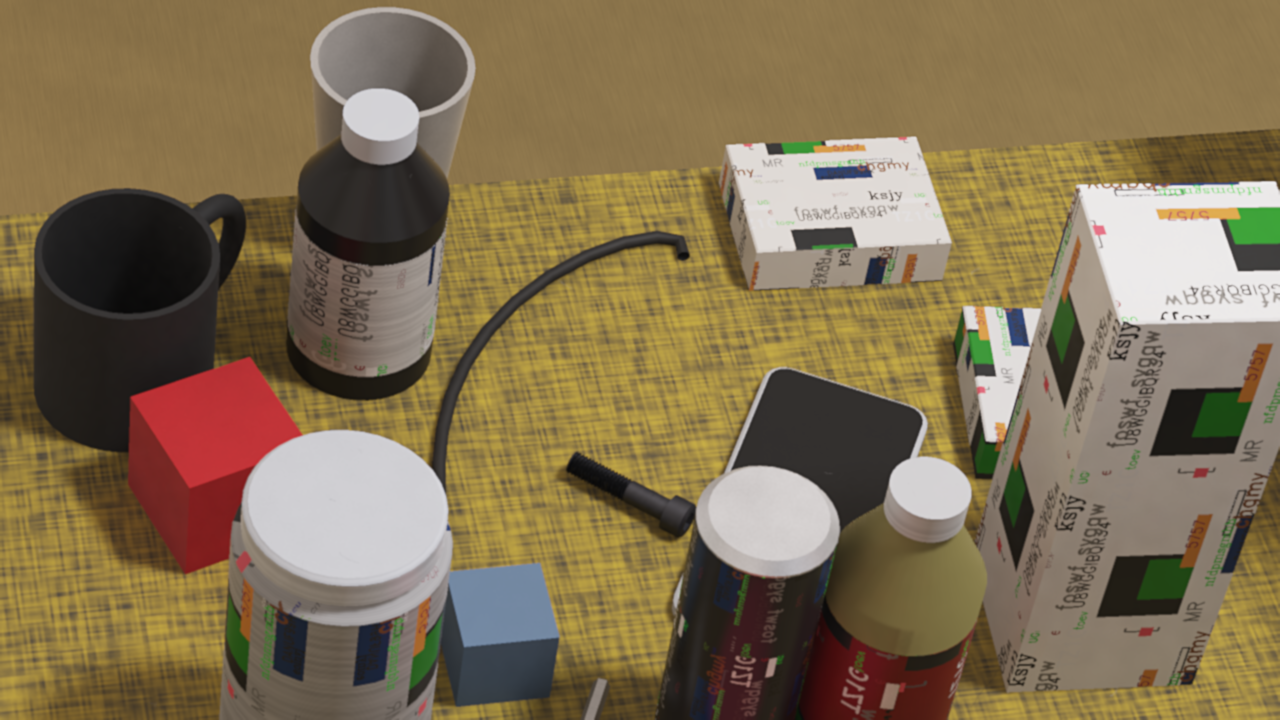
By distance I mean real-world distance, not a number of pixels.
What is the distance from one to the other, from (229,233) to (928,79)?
1.22m

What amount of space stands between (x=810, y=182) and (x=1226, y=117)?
3.721ft

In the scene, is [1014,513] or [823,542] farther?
[1014,513]

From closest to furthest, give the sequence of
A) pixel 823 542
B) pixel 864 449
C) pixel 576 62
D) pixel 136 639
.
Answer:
1. pixel 823 542
2. pixel 136 639
3. pixel 864 449
4. pixel 576 62

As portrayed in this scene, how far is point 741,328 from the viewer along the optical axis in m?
1.62

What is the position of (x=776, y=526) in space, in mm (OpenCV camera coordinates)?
(50, 61, 1362)

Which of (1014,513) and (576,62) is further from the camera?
(576,62)

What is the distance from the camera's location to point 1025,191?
5.571 ft

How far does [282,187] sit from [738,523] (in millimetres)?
1239

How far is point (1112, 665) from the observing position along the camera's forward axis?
149.1cm

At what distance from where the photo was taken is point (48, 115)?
2.58 metres

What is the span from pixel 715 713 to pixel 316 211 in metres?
0.26

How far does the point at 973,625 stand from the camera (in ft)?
4.58

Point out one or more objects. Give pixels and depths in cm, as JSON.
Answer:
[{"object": "cube", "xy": [202, 455], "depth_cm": 146.0}, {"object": "bolt", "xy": [635, 494], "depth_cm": 152.9}]

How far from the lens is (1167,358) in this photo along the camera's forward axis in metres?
1.36

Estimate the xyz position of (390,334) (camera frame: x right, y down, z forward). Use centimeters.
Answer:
(-10.2, -1.0, 153.5)

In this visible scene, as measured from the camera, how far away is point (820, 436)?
1568 mm

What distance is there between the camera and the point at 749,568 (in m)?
1.35
